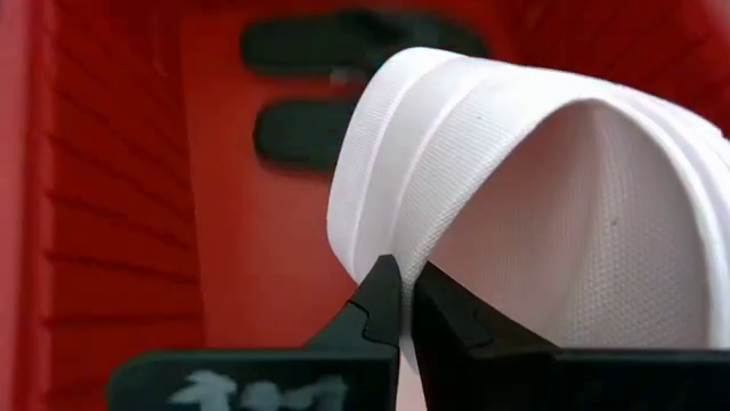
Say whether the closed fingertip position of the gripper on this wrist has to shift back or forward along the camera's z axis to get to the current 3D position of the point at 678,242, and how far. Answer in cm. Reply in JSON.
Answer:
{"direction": "back", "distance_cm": 2.0}

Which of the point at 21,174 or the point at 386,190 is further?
the point at 21,174

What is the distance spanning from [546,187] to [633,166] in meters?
0.030

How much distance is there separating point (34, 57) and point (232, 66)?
245mm

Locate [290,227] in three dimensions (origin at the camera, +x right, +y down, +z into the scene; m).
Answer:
(-0.079, 0.020, 0.381)

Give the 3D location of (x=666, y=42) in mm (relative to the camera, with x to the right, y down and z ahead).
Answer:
(209, -115, 253)

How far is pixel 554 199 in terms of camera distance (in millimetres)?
124

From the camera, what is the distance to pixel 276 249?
14.70 inches

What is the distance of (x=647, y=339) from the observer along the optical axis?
0.098 meters

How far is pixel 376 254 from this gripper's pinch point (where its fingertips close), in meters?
0.012

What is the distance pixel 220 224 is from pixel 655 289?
1.187 ft

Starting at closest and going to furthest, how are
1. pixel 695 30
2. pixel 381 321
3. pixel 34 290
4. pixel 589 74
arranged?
pixel 381 321 < pixel 34 290 < pixel 695 30 < pixel 589 74

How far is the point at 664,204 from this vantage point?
91 mm

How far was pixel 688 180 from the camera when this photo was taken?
83 mm

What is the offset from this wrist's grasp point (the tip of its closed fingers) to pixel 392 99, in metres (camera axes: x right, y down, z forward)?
(-0.002, -0.054, 0.013)

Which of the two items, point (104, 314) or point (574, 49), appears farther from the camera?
point (574, 49)

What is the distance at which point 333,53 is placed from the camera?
0.422 metres

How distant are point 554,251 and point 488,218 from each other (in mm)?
27

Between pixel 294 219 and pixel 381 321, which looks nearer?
pixel 381 321

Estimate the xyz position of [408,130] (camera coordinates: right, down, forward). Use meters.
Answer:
(0.013, -0.023, 0.111)

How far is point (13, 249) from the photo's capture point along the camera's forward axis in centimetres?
17.0

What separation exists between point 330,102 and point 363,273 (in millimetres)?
311

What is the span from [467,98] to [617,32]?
28.2 centimetres

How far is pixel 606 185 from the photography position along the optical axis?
106 mm

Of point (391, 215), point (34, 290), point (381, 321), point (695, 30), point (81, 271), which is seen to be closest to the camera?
point (381, 321)

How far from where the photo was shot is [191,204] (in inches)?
14.73

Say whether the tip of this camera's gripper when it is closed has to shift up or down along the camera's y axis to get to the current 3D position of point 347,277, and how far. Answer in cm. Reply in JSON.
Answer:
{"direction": "down", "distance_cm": 5.1}
